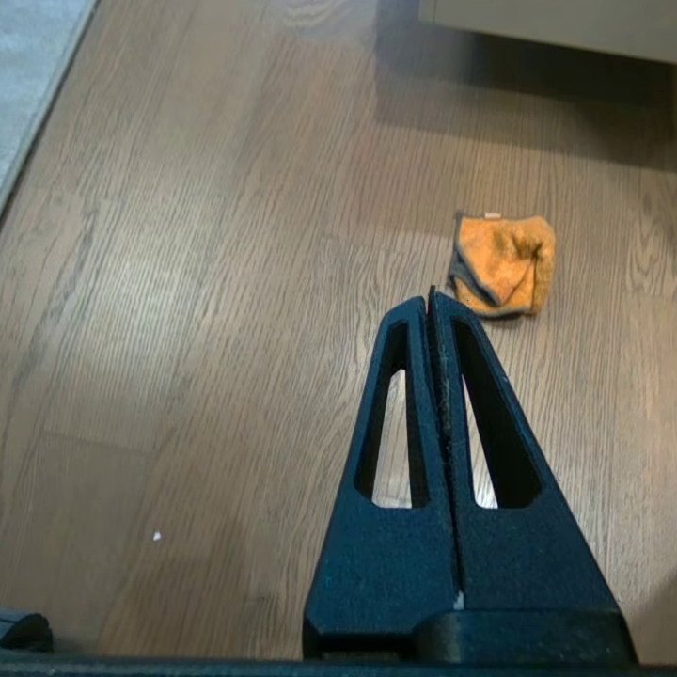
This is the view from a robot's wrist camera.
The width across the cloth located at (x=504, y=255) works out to 12 centimeters.
